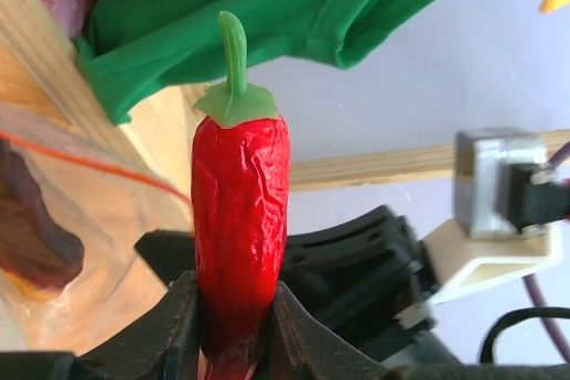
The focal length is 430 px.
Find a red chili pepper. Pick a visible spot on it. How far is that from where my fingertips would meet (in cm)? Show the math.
Where the fingertips would meet: at (235, 288), depth ≈ 14.9 cm
Red chili pepper: at (242, 140), depth ≈ 9.9 cm
Forward = object depth - fingertip depth = 9.9 - 14.9 = -5.0 cm
Right of the fingertips ≈ 0.2 cm
Down from the fingertips ≈ -4.0 cm
Straight-line distance = √(forward² + right² + down²) = √((-5.0)² + 0.2² + (-4.0)²) = 6.4 cm
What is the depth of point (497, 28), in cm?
59.6
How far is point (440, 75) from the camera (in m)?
0.63
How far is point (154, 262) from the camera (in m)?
0.21
